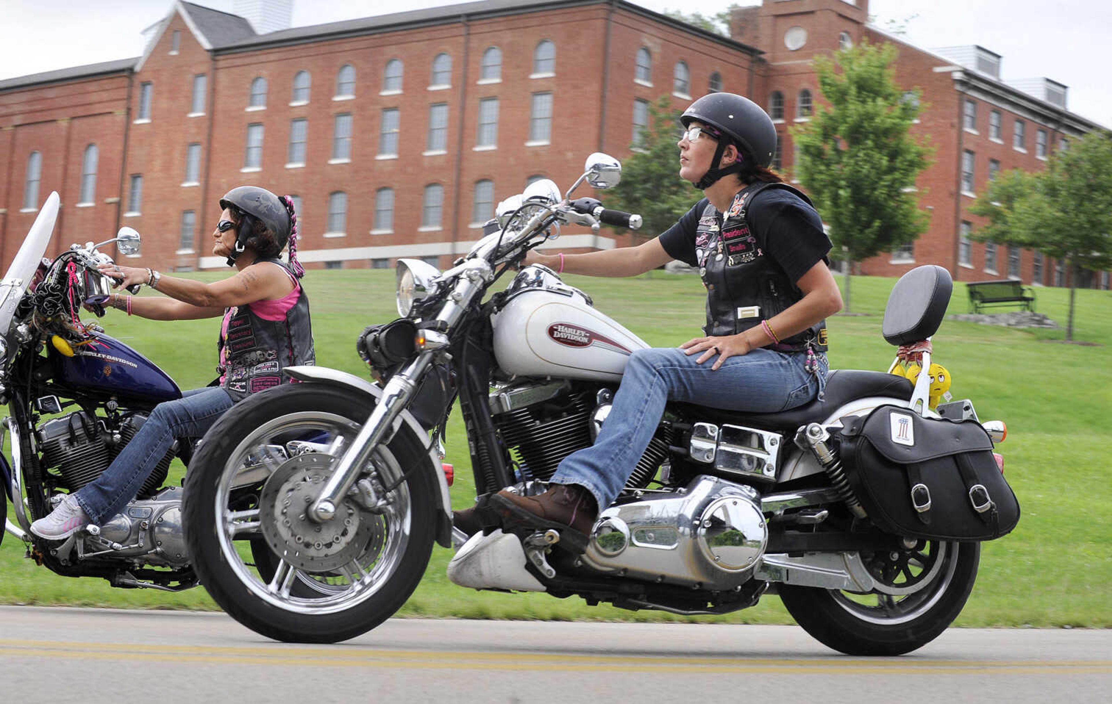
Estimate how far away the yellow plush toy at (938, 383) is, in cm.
610.5
